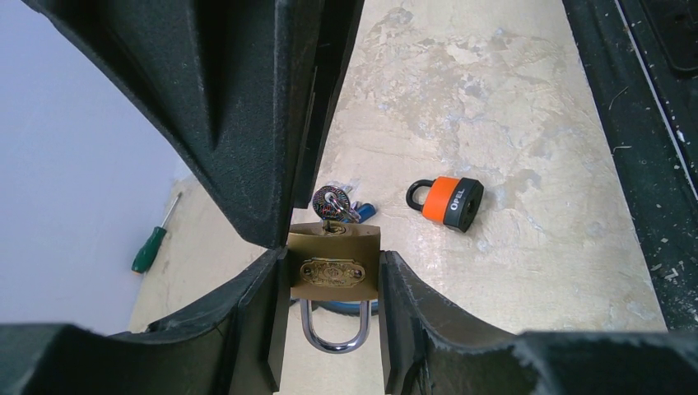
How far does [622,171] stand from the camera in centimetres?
27.0

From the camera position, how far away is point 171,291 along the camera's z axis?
0.555 m

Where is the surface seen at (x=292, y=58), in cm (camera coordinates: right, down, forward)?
(-1.3, -3.0, 7.5)

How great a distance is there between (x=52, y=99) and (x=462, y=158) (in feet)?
2.151

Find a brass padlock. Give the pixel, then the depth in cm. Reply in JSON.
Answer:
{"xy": [333, 267], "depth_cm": 13.6}

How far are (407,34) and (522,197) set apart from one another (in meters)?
0.288

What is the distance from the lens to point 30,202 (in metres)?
0.528

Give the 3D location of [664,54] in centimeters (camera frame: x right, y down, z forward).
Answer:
(24.0, -11.3, 27.1)

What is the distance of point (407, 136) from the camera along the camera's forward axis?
39.6cm

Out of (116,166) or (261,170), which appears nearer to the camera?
(261,170)

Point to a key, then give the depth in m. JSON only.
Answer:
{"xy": [331, 202], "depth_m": 0.135}

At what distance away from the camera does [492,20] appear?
1.286 feet

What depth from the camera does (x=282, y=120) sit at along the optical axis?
0.283ft

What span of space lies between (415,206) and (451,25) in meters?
0.241

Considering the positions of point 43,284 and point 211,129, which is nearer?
point 211,129

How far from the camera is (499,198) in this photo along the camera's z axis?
0.306m

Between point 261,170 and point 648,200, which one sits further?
point 648,200

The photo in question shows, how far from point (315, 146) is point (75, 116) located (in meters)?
0.668

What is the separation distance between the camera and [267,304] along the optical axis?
108 mm
